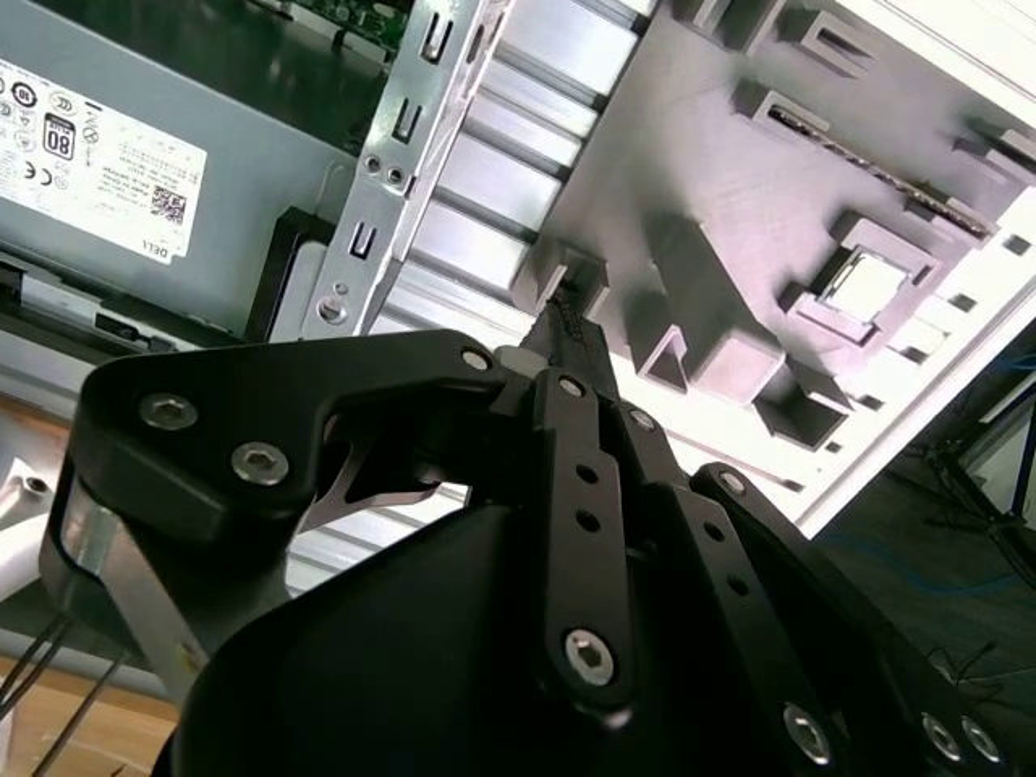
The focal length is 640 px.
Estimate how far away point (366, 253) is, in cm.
19.4
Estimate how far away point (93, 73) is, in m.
0.182
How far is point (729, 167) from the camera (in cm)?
33.7
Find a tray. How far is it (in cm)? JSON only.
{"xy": [696, 146], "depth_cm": 33.2}
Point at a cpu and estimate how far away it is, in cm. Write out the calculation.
Pixel: (861, 287)
Edges: (845, 312), (882, 259)
Span in pixels = sqrt((882 - 845)^2 + (312 - 259)^2) = 65 px
True span ≈ 3.4 cm
Depth = focal length * true span / span in pixels = 640 * 3.4 / 65 = 33.5 cm
